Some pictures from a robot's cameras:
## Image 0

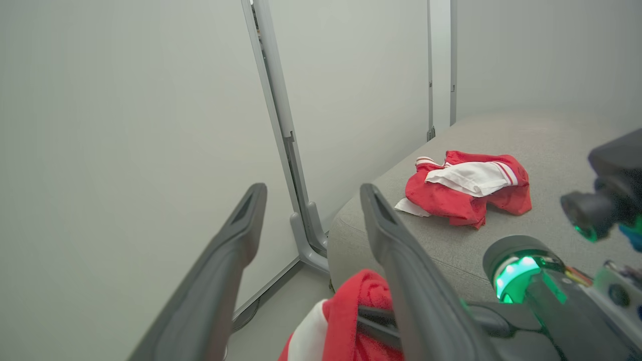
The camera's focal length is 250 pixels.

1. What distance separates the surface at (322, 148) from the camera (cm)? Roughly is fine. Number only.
87
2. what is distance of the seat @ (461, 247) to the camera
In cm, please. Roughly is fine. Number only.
40
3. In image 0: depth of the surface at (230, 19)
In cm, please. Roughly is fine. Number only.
58
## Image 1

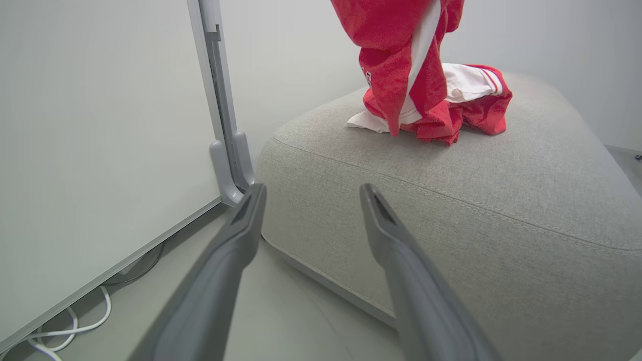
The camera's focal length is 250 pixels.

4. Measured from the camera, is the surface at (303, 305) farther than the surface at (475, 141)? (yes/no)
Yes.
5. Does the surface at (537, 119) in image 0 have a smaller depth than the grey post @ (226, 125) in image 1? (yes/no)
No.
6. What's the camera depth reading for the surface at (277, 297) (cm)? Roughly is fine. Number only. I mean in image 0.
81
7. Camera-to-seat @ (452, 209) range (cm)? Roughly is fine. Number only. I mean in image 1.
28
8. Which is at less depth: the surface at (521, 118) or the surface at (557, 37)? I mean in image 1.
surface at (521, 118)
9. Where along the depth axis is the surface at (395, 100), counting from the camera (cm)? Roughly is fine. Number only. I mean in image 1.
31
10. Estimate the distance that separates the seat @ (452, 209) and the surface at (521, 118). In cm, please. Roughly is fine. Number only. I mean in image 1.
27
